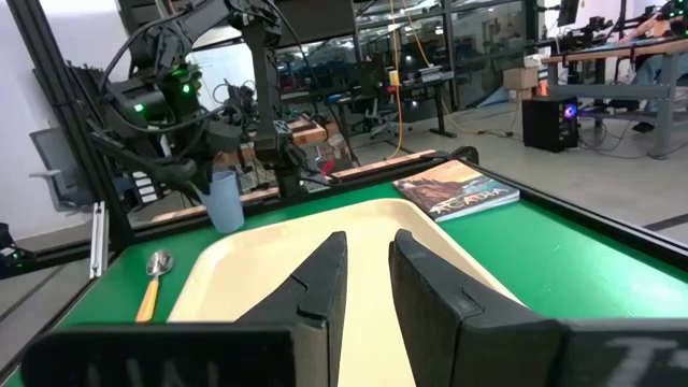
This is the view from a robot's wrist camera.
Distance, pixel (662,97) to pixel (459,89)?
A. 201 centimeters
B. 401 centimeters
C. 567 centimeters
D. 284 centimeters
D.
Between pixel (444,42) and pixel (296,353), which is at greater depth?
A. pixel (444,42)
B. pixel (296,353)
A.
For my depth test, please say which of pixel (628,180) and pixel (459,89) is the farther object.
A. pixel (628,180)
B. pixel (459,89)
B.
